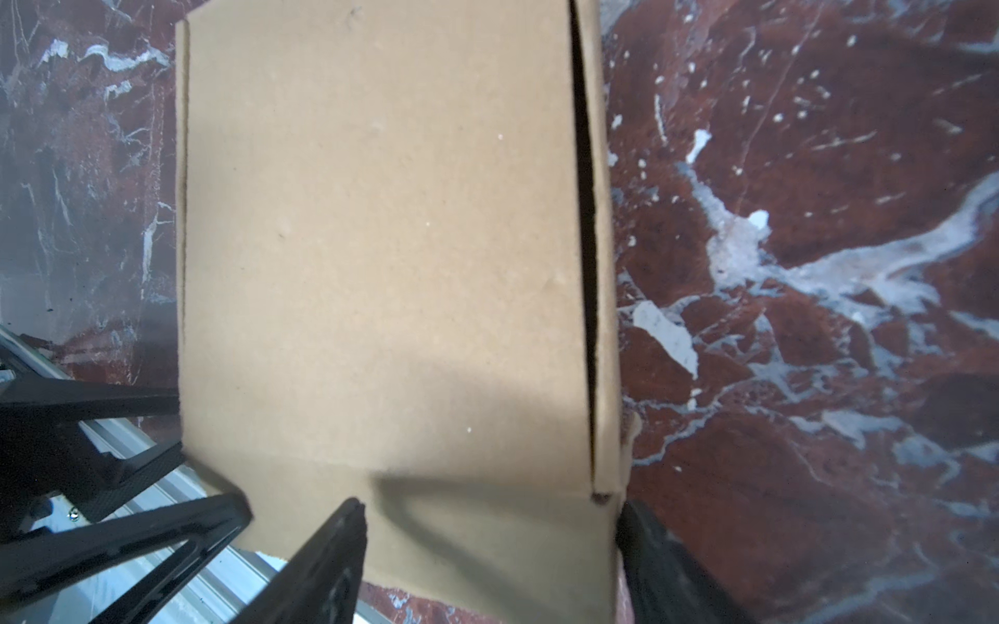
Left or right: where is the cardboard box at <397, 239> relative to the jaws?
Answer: left
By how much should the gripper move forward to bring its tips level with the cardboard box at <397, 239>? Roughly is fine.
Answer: 3 cm
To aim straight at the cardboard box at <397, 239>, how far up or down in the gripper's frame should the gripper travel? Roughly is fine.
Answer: 6 cm up
